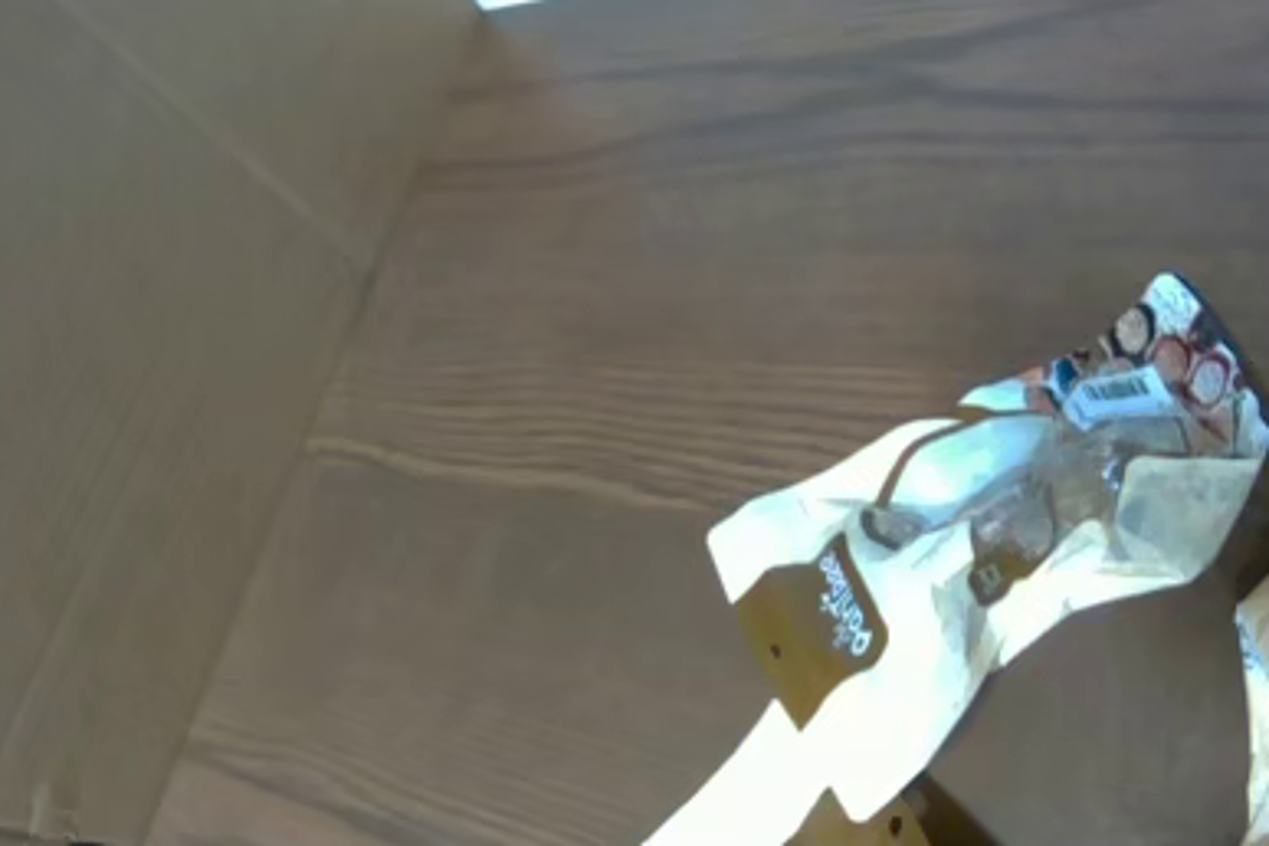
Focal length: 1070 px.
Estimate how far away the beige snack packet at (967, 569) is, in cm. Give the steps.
Actual span ≈ 20.6 cm
Edge pixels: (771, 678), (1256, 410)
Span in pixels = √((1256 − 771)² + (678 − 410)²) = 554 px
Distance from the camera = focal length × actual span / span in pixels = 1070 × 20.6 / 554 = 39.8 cm
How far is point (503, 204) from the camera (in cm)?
67.0
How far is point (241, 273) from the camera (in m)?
0.622
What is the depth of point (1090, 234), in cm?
47.4
